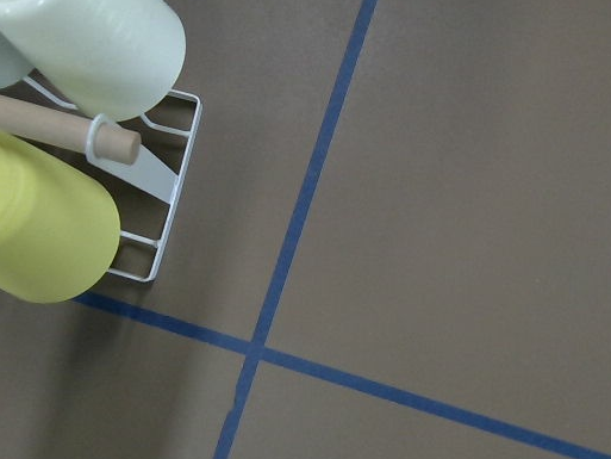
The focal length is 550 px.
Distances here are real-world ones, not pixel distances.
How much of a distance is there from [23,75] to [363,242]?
0.773ft

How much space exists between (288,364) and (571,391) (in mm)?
200

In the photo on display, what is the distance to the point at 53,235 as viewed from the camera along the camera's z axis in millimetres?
241

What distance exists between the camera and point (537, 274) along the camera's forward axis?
39.5 cm

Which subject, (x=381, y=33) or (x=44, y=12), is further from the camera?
(x=381, y=33)

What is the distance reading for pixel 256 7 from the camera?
1.280ft

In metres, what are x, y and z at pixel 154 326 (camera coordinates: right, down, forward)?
(-0.105, 0.067, 0.378)

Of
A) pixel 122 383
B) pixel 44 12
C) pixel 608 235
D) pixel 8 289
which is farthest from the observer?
pixel 608 235

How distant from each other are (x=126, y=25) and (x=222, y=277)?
0.597 ft

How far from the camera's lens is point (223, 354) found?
0.380 m

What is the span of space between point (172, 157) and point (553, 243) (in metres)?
0.275

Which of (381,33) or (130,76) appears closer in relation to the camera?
(130,76)

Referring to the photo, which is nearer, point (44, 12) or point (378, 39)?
point (44, 12)

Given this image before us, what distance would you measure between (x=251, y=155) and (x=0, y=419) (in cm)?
25.1

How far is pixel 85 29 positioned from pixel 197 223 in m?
0.166

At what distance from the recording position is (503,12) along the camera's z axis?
1.313ft

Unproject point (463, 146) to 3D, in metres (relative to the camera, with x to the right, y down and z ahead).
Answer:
(0.112, -0.059, 0.396)

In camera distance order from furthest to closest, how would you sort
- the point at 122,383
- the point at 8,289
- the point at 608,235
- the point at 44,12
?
the point at 608,235, the point at 122,383, the point at 8,289, the point at 44,12

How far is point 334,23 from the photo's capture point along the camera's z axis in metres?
0.393

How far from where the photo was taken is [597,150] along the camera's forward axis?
1.315 ft

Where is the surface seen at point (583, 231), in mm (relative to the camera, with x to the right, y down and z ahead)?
(197, 2, 398)

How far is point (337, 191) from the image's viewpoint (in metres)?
0.389

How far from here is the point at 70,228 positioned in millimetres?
251
